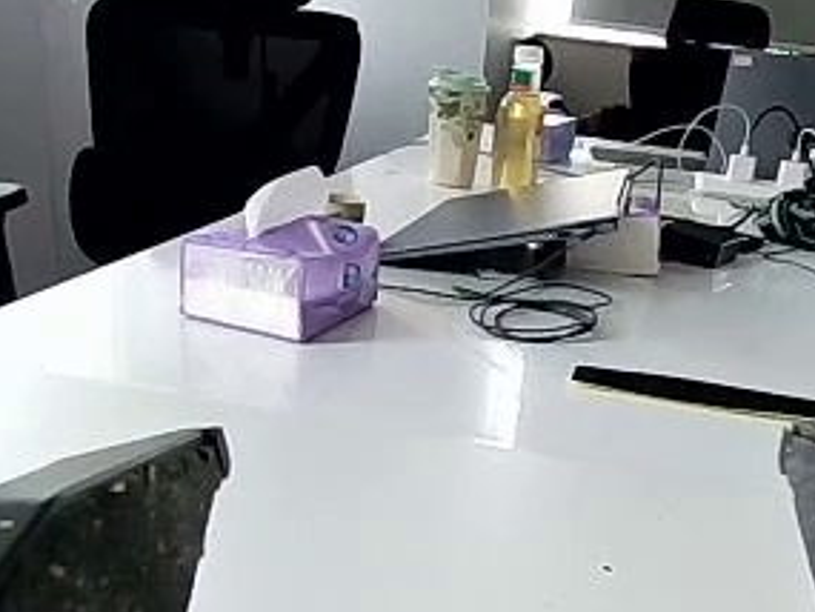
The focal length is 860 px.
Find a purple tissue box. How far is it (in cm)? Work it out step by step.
Pixel: (290, 281)
Edges: (280, 227), (280, 336)
Size in the image = 336 - 227 = 109 px
True size ≈ 7.4 cm
Distance = focal length * true size / size in the image = 860 * 7.4 / 109 = 58.4 cm
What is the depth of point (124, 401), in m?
0.468
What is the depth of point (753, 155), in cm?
132.5
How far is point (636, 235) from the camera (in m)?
0.835
